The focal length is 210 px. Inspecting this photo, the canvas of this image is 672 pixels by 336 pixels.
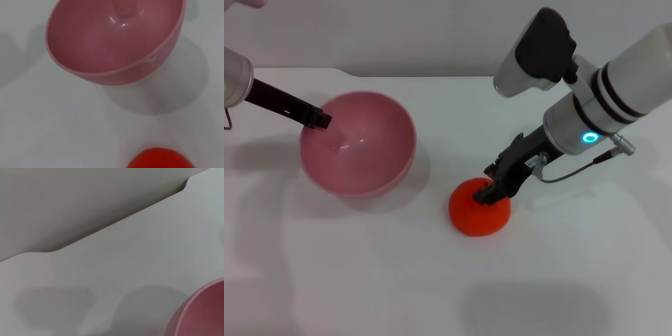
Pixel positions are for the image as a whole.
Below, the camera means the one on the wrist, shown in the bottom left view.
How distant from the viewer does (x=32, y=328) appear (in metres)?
0.276

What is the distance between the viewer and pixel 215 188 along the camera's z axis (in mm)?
473

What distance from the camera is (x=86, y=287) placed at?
313 millimetres

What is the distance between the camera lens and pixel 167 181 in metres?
0.441

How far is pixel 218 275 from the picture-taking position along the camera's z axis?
0.346 m

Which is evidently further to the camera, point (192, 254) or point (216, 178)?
point (216, 178)

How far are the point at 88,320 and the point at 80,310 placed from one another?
0.016 meters

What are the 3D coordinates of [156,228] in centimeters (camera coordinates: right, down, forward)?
(8.6, -4.5, 39.2)

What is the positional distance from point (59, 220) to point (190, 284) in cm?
22.7

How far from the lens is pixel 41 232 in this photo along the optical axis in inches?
13.09

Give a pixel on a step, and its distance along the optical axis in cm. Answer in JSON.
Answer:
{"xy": [185, 185], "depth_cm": 48.4}

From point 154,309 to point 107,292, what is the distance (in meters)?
0.070

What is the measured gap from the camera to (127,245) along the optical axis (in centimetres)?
36.4

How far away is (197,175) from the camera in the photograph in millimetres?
492

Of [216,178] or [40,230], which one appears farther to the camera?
[216,178]

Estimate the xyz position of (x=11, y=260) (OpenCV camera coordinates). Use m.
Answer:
(-0.150, 0.011, 0.328)

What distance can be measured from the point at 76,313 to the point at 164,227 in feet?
0.723
